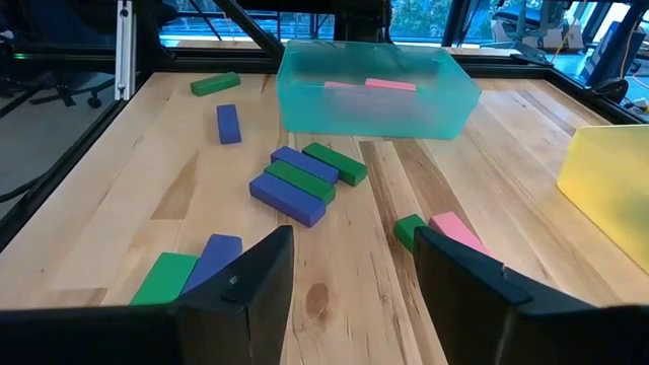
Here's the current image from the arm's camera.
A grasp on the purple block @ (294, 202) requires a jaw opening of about 27 millimetres.
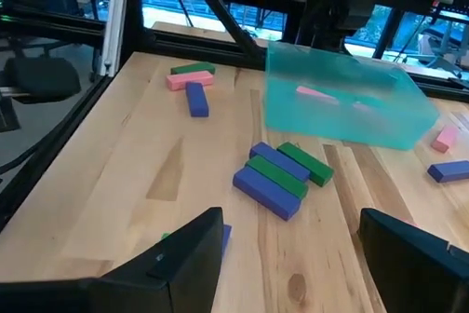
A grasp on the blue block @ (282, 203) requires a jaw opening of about 26 millimetres.
